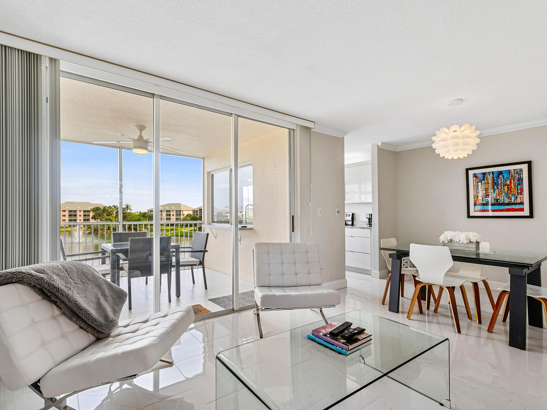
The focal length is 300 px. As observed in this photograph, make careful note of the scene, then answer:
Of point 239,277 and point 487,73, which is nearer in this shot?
point 487,73

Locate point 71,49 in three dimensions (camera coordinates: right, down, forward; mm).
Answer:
(-1591, -1229, 2405)

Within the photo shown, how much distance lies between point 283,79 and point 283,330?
246cm

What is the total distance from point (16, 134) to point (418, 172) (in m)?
5.42

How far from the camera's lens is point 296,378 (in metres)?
1.56

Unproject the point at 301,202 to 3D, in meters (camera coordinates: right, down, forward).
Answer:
(0.40, -0.04, 4.12)

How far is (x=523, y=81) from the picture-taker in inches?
108

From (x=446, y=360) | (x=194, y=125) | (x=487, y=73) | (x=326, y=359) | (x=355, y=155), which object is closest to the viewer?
(x=326, y=359)

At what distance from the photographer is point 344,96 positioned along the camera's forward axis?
3250mm

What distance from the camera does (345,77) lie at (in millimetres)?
2787

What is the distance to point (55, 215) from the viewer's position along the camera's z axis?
2408 millimetres

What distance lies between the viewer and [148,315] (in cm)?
248

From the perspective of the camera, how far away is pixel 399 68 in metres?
2.59

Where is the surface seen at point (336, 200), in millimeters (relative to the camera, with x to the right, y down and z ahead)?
(981, -68, 4589)

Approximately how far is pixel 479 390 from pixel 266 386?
1462 mm

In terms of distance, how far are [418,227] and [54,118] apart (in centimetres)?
530

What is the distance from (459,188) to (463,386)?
3624mm

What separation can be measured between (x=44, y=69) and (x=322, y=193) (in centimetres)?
335

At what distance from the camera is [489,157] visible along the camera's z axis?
14.4 feet

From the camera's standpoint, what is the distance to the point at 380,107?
11.7ft

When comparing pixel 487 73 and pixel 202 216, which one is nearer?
pixel 487 73

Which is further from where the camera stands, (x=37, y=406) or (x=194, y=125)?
(x=194, y=125)

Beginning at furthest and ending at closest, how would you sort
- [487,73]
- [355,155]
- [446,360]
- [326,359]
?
1. [355,155]
2. [487,73]
3. [446,360]
4. [326,359]
